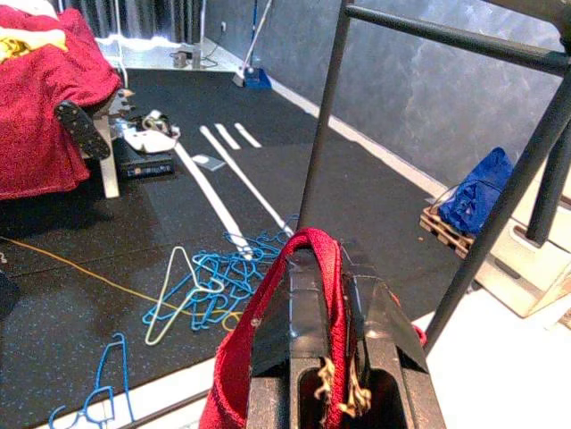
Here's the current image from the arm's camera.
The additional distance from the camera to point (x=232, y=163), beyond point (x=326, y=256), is 66.1 in.
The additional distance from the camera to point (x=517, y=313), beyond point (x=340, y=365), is 48.3 in.
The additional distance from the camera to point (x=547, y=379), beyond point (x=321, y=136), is 20.4 in.
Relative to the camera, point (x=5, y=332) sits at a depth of 33.9 in.
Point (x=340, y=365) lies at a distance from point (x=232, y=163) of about 68.2 in.
